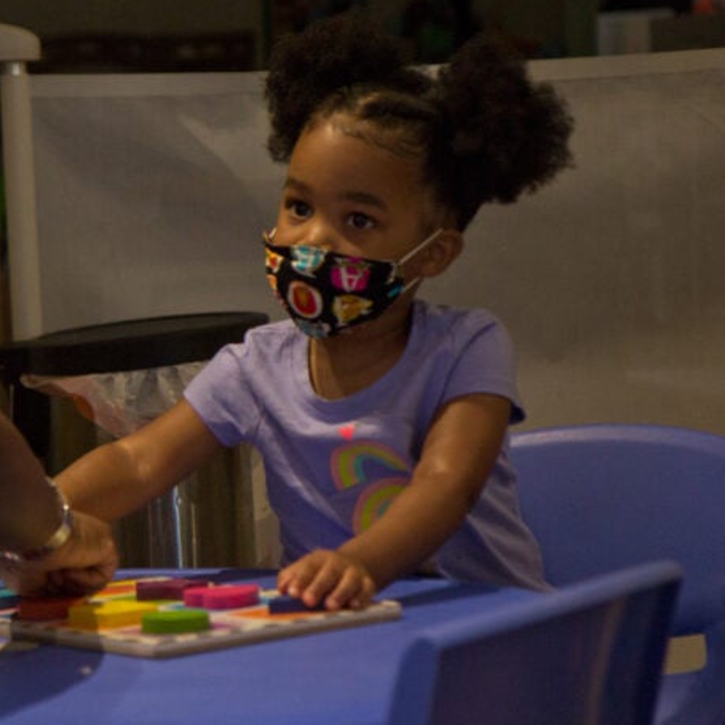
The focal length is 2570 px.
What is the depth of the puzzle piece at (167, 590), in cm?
163.0
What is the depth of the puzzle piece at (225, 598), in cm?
159.1
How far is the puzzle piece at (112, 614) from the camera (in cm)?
156.3
